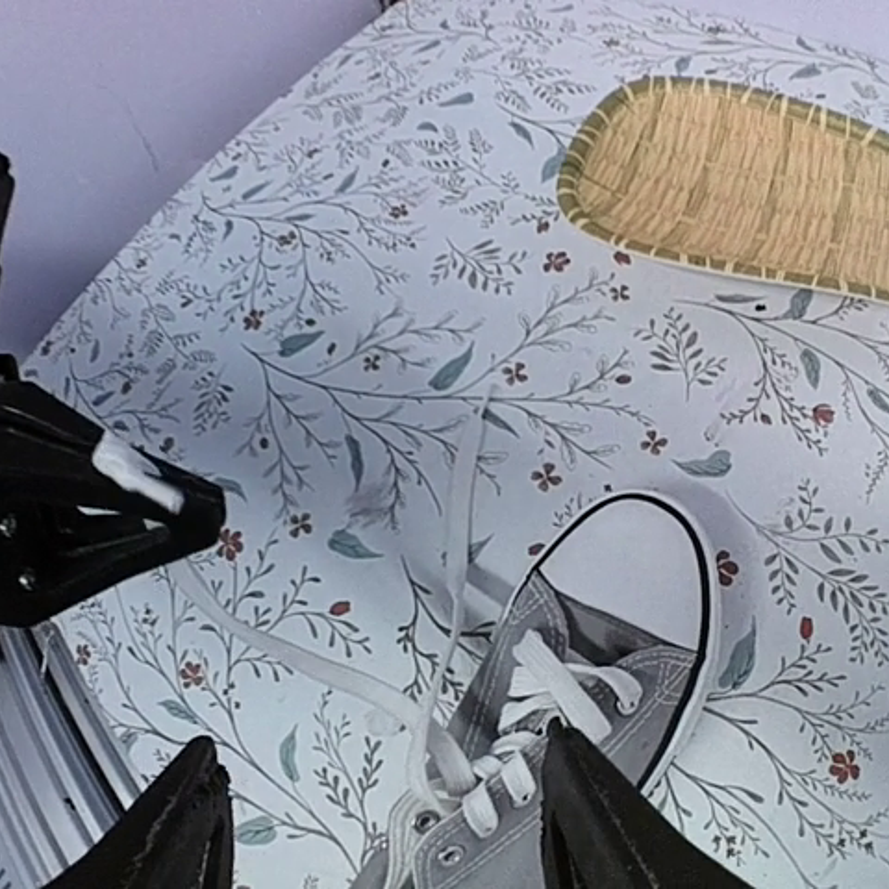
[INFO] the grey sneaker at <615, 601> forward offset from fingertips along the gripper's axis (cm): 10.8
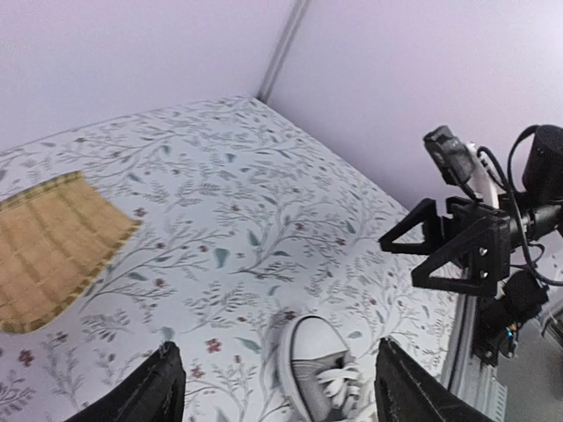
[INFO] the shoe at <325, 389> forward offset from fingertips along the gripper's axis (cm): 8.7
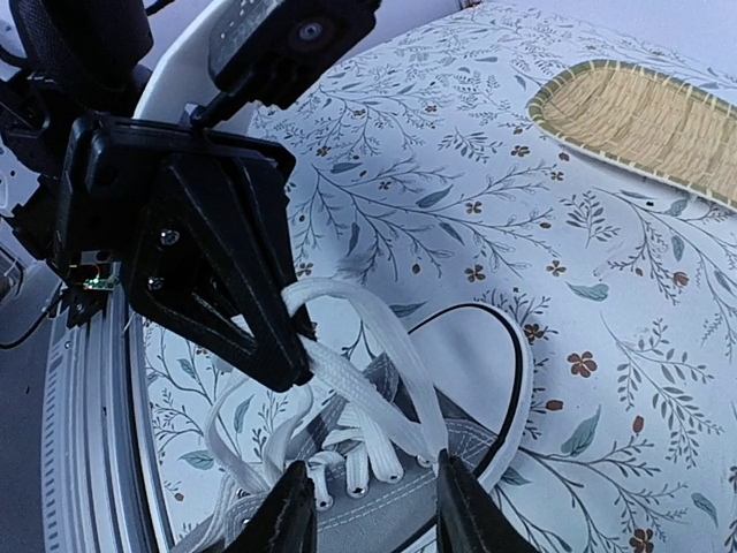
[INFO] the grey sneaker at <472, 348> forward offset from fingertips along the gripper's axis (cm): 8.5
